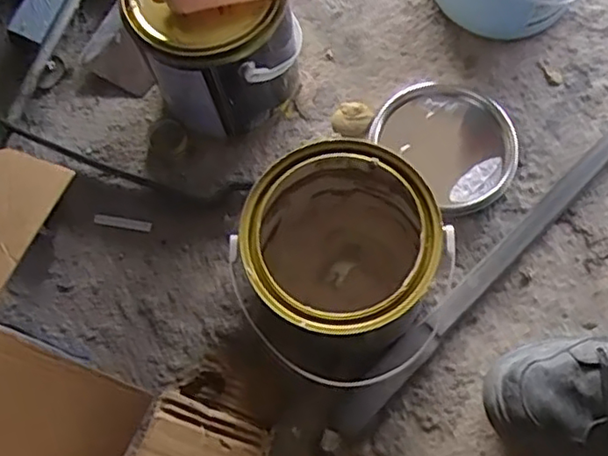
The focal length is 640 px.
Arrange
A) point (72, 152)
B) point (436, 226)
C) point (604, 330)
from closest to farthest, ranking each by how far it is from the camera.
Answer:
point (436, 226) → point (604, 330) → point (72, 152)

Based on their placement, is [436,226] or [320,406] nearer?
[436,226]

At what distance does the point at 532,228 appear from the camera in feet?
2.07

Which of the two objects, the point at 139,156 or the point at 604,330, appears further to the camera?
the point at 139,156

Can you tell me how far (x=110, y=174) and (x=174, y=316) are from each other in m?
0.17

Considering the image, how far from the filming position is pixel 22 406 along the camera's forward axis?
45.7 centimetres

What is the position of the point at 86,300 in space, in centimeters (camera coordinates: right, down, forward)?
(-21.8, 7.2, 64.6)

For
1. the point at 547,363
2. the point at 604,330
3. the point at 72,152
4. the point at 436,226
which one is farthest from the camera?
the point at 72,152

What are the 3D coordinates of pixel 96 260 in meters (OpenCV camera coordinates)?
(-0.212, 0.032, 0.658)

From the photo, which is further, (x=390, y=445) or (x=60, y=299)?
(x=60, y=299)

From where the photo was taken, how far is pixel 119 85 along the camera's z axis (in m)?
0.71

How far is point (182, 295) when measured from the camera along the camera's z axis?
0.64m

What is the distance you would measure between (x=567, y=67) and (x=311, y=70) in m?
0.28

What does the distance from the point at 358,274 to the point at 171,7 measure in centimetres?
29.6

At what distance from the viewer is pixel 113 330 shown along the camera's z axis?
0.64 metres

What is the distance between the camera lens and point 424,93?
687 mm

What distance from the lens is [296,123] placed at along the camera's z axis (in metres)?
0.70

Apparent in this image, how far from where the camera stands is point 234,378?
23.89 inches

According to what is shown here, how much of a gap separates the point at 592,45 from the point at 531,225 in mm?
233

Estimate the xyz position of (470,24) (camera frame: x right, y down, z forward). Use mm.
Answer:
(188, -229, 707)

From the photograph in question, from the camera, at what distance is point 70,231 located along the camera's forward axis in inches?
26.30

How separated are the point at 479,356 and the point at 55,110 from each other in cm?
52.1

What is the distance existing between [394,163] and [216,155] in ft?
0.86
